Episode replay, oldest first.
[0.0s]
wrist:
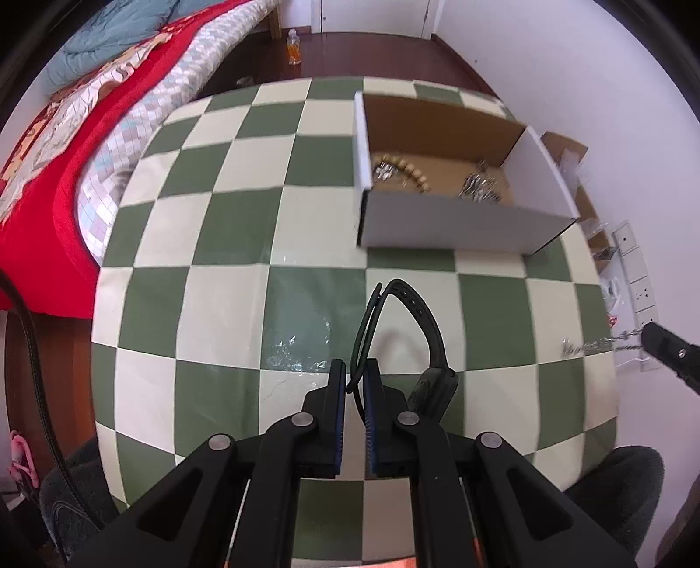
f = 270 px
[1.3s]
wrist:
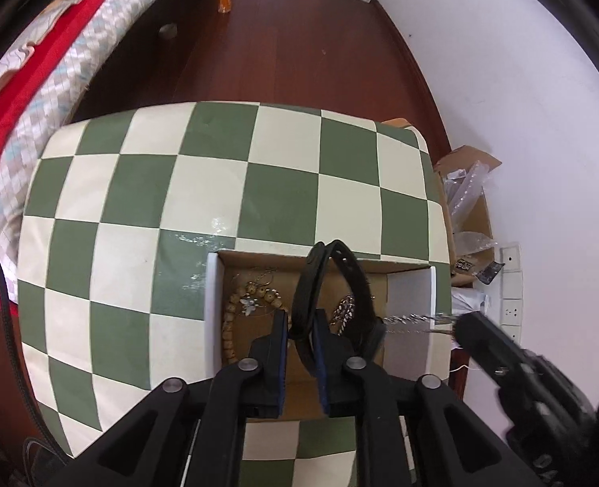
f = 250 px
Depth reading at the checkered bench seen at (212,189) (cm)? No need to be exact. Approx. 23 centimetres
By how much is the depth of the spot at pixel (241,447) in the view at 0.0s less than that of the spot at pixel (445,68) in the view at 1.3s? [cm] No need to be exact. 72 centimetres
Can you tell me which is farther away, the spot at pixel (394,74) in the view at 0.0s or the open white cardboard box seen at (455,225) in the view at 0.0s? The spot at pixel (394,74) in the view at 0.0s
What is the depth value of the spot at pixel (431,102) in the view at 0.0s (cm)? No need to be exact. Approx. 19 centimetres
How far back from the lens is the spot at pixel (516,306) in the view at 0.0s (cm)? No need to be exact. Approx. 21 centimetres
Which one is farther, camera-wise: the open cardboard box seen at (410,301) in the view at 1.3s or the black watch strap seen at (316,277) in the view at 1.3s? The open cardboard box
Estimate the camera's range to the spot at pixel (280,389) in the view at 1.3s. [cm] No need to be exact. Approx. 7 centimetres
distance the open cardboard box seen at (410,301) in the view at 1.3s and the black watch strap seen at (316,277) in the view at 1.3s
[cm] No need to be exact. Approx. 13 centimetres
